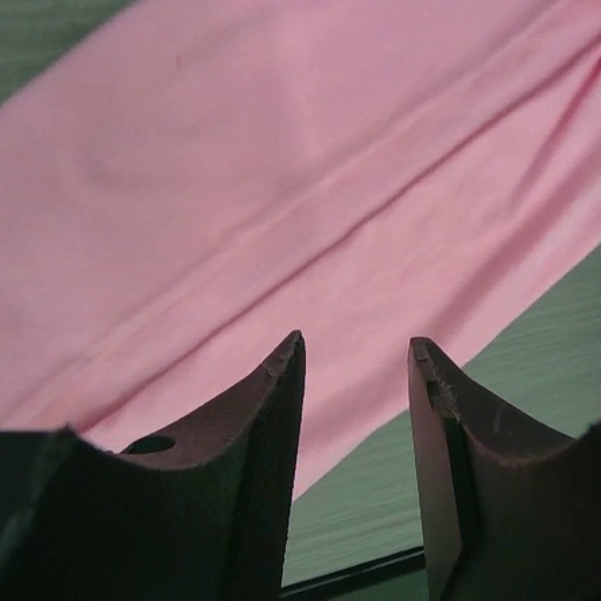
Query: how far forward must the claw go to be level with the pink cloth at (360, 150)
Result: About 135 millimeters.
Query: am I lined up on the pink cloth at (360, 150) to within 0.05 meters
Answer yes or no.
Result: Yes.
